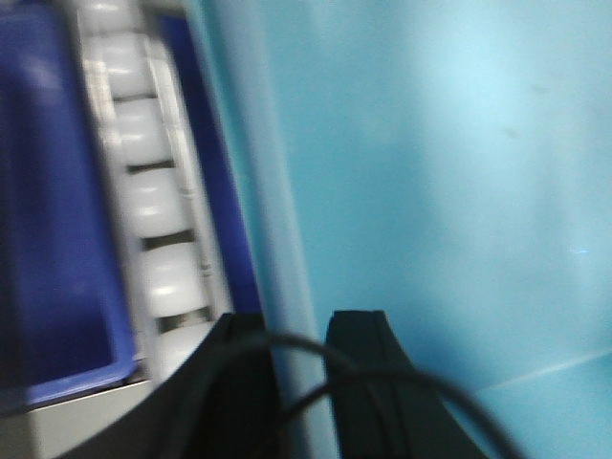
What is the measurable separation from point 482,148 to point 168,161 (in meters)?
0.15

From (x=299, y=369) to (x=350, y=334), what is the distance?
1.4 centimetres

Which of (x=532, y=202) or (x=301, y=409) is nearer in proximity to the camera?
(x=301, y=409)

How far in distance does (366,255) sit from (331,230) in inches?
0.74

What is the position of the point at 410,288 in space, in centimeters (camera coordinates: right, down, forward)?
(5.1, 3.5, 20.6)

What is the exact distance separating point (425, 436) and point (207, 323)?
17.6 cm

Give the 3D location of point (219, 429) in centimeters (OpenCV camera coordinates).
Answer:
(-1.2, 3.6, 7.8)

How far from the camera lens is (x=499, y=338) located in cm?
21.4

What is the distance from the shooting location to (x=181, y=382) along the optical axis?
80mm

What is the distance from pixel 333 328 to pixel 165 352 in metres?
0.15

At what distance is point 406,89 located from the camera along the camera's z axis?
0.20 m

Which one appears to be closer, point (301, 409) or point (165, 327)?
point (301, 409)

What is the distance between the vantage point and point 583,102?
0.696 ft

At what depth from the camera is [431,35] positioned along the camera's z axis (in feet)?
0.67

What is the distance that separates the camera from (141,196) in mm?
238

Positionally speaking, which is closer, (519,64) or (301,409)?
(301,409)

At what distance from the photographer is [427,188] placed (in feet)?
0.68

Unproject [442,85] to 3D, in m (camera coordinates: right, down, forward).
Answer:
(0.064, -0.053, 0.204)

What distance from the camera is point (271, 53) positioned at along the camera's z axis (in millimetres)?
193

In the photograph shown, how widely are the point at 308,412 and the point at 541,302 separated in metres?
0.16

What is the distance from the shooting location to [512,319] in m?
0.21
